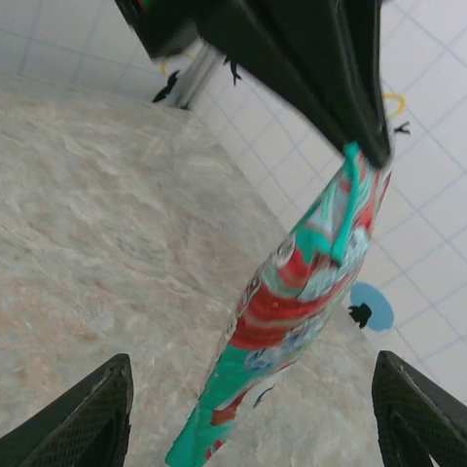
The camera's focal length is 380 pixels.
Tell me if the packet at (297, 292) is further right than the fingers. Yes
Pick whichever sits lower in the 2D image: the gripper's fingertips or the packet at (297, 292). The gripper's fingertips
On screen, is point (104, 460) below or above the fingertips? Below
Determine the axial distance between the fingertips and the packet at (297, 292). About 0.031 metres
